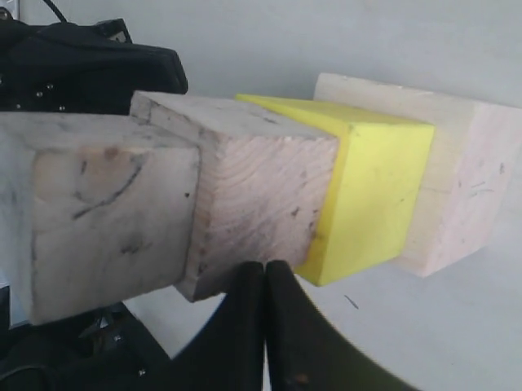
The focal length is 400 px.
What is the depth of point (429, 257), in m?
0.17
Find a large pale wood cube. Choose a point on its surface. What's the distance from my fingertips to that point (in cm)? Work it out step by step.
Where the fingertips would meet: at (265, 293), depth ~ 12.0 cm
Large pale wood cube: at (99, 187), depth ~ 8.3 cm
Ahead = object depth - fingertip depth = 8.3 - 12.0 = -3.7 cm
Right of the fingertips ~ -3.5 cm
Down from the fingertips ~ -3.2 cm
Straight-line distance = sqrt(ahead**2 + right**2 + down**2) = sqrt((-3.7)**2 + (-3.5)**2 + (-3.2)**2) = 6.0 cm
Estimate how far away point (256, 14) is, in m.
0.35
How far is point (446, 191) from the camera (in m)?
0.17
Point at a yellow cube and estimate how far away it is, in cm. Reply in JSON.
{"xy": [369, 207], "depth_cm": 14.8}
